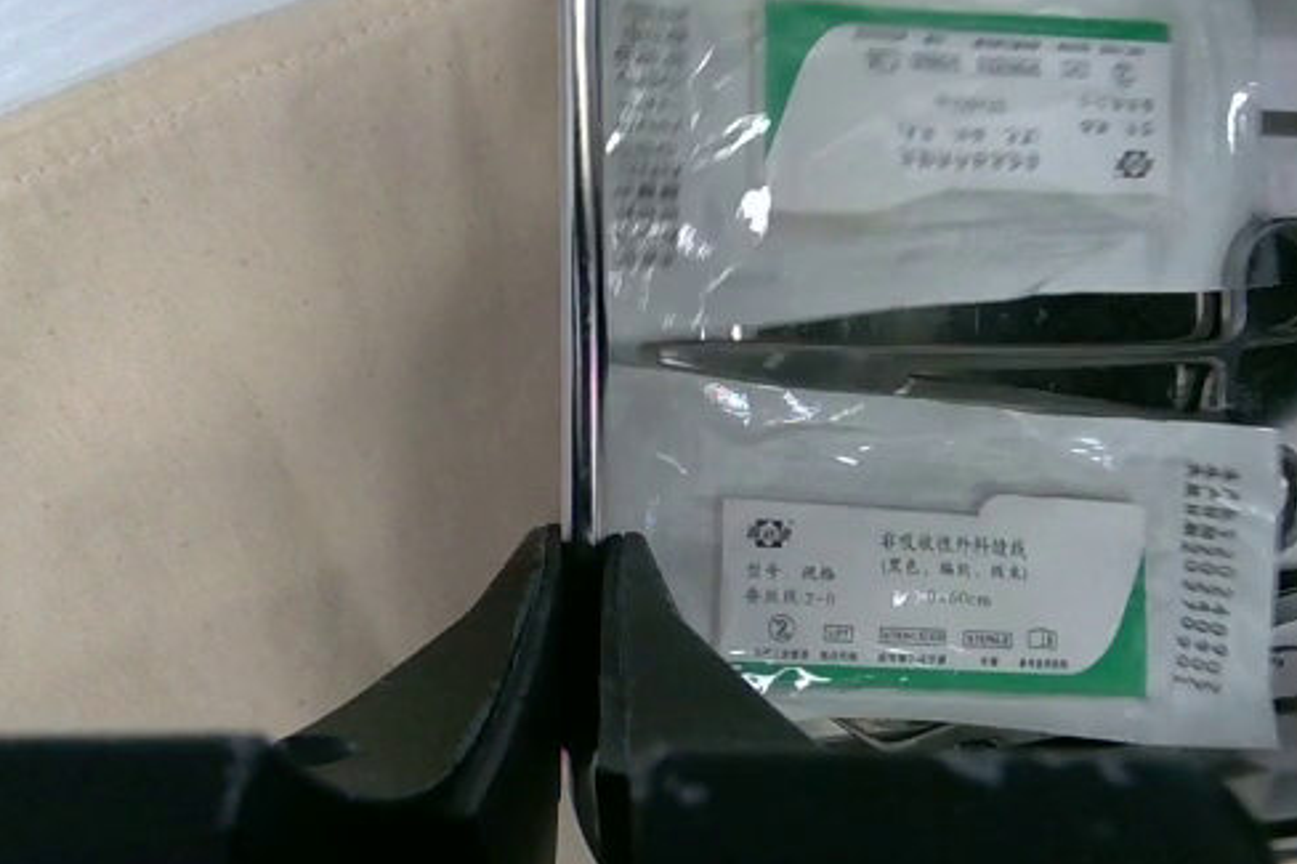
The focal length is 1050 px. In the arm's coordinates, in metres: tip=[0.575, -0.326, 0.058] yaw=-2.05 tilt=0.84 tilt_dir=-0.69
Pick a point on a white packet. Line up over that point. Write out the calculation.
White packet: at (968, 564)
Where the gripper would land: (560, 517)
Gap right in the image ≈ 0.072 m
Gap up in the image ≈ -0.009 m
Image right, in the arm's axes = (cos(yaw), sin(yaw)) = (cos(-2.05), sin(-2.05)) = (-0.461, -0.887)
Image up, in the arm's axes = (-sin(yaw), cos(yaw)) = (0.887, -0.461)
Move = gap right · image right + gap up · image up = 0.072 · (-0.461, -0.887) + (-0.009) · (0.887, -0.461) = (-0.041, -0.060) m
Target = tip + move = (0.575, -0.326) + (-0.041, -0.060) = (0.534, -0.386) m
Length of the move = √((-0.041)² + (-0.060)²) = 0.073 m
Lined up before the move (within 0.02 m)? 0.073 ≥ 0.02, so no
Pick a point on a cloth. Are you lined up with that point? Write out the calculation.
Cloth: at (171, 378)
Where the gripper would land: (560, 517)
Gap right in the image ≈ -0.062 m
Gap up in the image ≈ 0.024 m
Image right, in the arm's axes = (cos(yaw), sin(yaw)) = (cos(-2.05), sin(-2.05)) = (-0.461, -0.887)
Image up, in the arm's axes = (-sin(yaw), cos(yaw)) = (0.887, -0.461)
Move = gap right · image right + gap up · image up = -0.062 · (-0.461, -0.887) + 0.024 · (0.887, -0.461) = (0.050, 0.044) m
Target = tip + move = (0.575, -0.326) + (0.050, 0.044) = (0.625, -0.282) m
Length of the move = √(0.050² + 0.044²) = 0.067 m
Lined up (within 0.02 m)? 0.067 ≥ 0.02, so no
